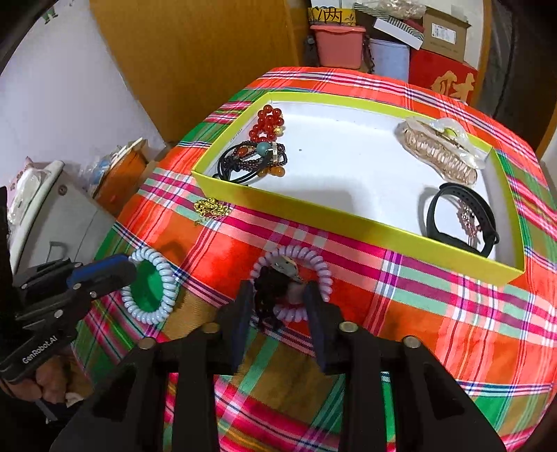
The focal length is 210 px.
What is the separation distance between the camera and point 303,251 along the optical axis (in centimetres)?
14.1

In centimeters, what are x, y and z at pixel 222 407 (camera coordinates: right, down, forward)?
(-3.6, 11.4, 10.3)

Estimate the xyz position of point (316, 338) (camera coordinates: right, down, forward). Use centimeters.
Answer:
(1.7, 4.4, 8.2)

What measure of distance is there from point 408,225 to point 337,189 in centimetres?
6.4

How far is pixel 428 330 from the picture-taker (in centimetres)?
10.3

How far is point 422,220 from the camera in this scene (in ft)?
0.458

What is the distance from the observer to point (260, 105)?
0.214 meters

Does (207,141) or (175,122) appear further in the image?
(175,122)

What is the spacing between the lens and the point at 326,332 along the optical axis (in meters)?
0.078

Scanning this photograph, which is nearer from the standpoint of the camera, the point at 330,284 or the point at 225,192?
the point at 330,284

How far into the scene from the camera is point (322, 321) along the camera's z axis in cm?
8.5

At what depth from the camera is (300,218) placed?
15.0 cm

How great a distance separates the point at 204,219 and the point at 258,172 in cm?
6.1

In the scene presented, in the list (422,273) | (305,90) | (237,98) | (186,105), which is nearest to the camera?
(422,273)

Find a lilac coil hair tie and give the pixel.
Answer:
[291,278]

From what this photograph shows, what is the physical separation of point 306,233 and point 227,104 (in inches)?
10.32

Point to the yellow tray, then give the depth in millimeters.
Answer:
(313, 212), 135 millimeters

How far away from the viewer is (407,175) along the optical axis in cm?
16.1

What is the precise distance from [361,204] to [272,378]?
0.138m
